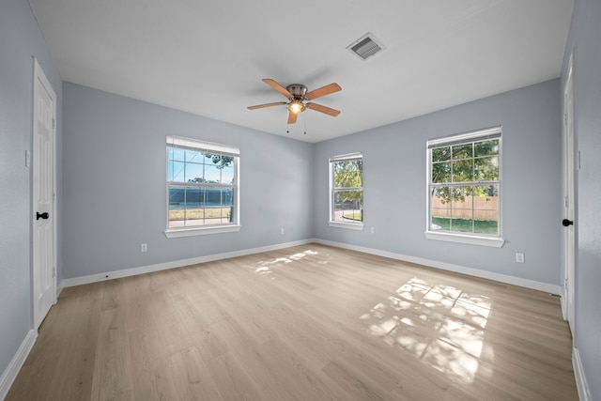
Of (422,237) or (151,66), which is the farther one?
(422,237)

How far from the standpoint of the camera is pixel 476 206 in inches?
135

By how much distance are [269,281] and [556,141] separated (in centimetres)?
401

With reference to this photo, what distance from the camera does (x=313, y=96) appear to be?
267 cm

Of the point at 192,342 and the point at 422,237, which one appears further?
the point at 422,237

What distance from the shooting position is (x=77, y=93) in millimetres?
2971

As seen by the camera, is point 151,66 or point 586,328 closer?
point 586,328

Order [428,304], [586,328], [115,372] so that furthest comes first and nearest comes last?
[428,304]
[115,372]
[586,328]

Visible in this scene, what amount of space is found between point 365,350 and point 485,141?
134 inches

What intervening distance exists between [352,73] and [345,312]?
2656mm

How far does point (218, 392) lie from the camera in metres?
1.34

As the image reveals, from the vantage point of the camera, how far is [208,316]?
2221mm

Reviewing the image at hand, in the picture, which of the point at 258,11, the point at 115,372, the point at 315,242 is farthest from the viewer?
the point at 315,242

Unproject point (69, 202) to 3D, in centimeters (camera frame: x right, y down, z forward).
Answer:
(-299, 2, 294)

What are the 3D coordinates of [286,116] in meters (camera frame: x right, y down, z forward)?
(-0.25, -1.51, 4.09)

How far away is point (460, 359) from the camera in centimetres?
162

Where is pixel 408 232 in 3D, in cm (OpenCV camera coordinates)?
(196, 58, 413)

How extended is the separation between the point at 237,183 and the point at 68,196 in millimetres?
2397

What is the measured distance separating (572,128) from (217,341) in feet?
11.0

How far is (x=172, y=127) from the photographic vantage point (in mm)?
3727

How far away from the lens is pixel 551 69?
2566 millimetres

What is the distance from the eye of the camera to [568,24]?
6.23ft

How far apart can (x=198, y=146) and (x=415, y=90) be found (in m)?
3.56
